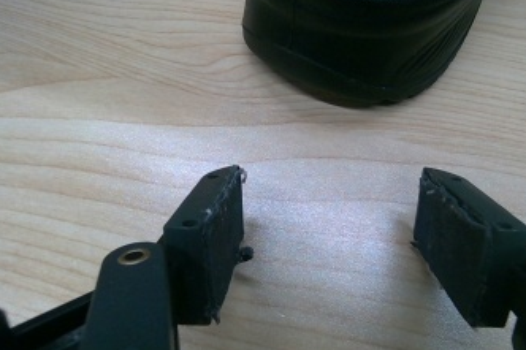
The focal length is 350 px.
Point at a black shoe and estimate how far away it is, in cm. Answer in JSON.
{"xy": [365, 46], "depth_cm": 11.3}
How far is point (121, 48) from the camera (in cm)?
14.9
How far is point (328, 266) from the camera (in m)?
0.104
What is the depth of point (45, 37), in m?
0.153
